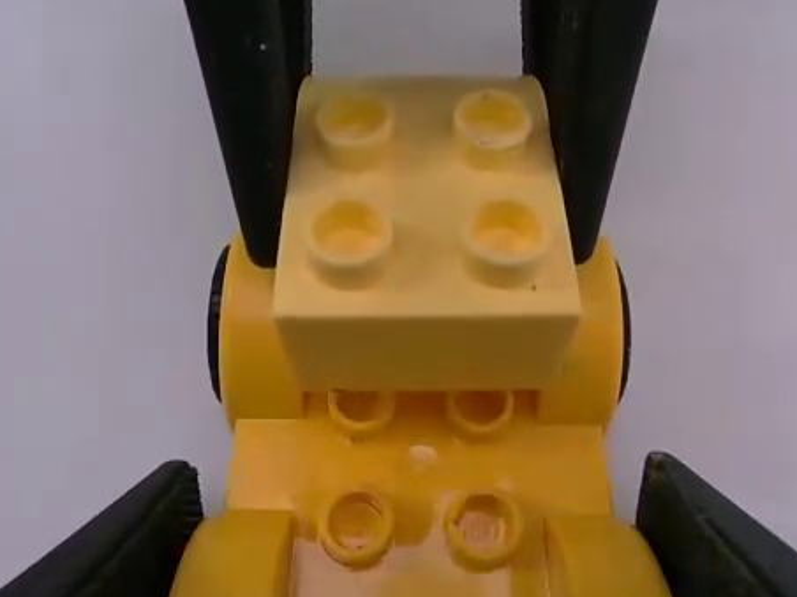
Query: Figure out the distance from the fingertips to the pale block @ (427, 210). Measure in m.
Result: 0.043 metres
